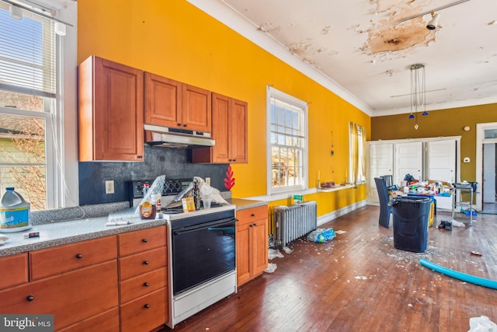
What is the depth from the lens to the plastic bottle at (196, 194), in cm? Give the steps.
Edge pixels: (195, 178), (198, 210)
Physical span across the line of sight ≈ 30.1 cm
Span in pixels = √((198 - 195)² + (210 - 178)²) = 32 px
Focal length ≈ 260 px
Distance = focal length · physical span / span in pixels = 260 · 30.1 / 32 = 244.6 cm
